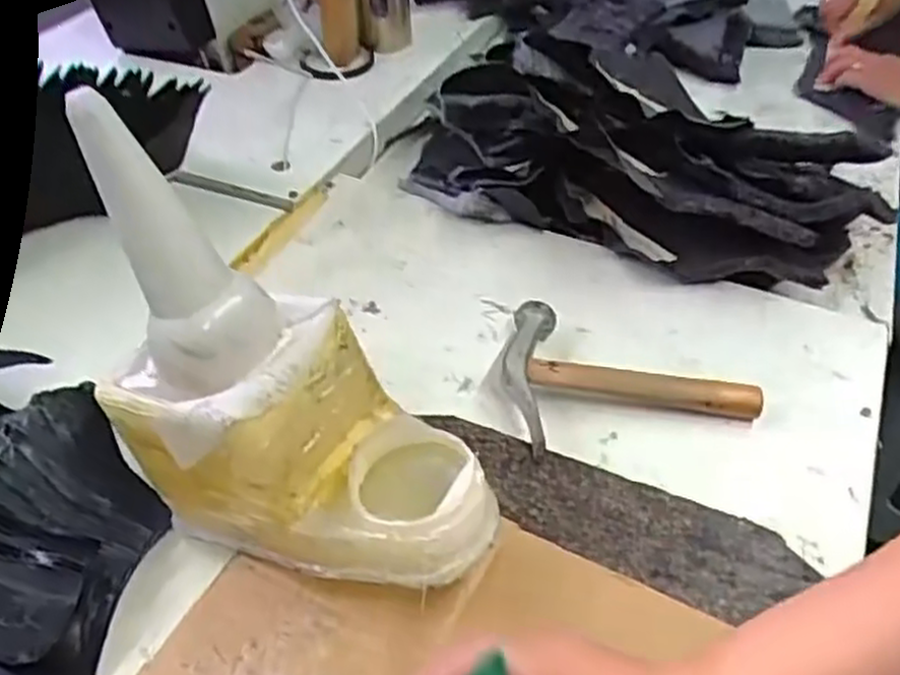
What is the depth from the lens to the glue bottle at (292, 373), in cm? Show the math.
Opposite edges: (65, 99), (475, 560)
Physical size across the view ≈ 32.2 cm
Size in the image = sqrt((475 - 65)^2 + (560 - 99)^2) = 617 px
Focal length ≈ 790 px
Distance = focal length * physical size / size in the image = 790 * 32.2 / 617 = 41.2 cm
